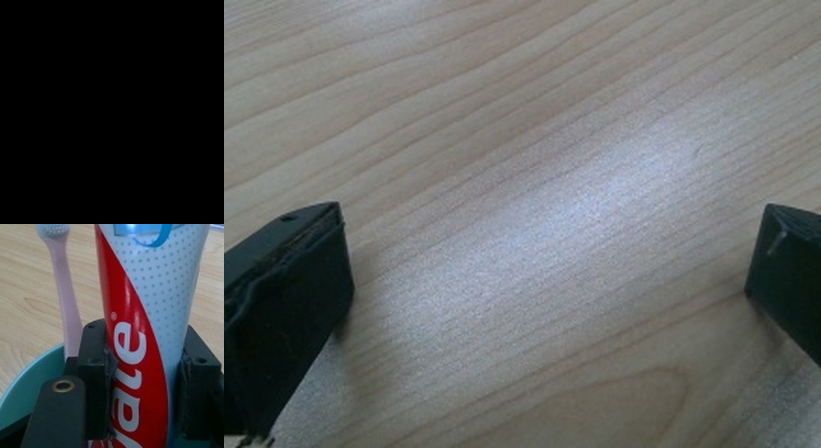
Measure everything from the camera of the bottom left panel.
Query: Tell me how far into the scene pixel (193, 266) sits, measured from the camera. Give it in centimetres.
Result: 7.3
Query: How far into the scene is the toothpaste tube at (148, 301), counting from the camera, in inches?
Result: 2.9
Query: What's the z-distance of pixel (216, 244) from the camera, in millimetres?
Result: 325
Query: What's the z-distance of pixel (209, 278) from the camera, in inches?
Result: 11.4
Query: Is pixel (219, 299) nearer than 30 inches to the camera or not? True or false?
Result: true
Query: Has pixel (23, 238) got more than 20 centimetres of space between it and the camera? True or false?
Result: true
